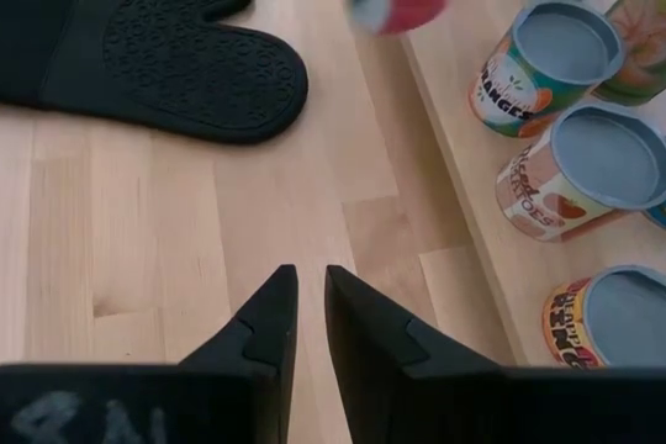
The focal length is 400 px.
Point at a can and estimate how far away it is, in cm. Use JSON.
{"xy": [590, 174], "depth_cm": 21.1}
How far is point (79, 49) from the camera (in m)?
0.33
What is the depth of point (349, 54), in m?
0.36
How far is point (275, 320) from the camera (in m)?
0.07
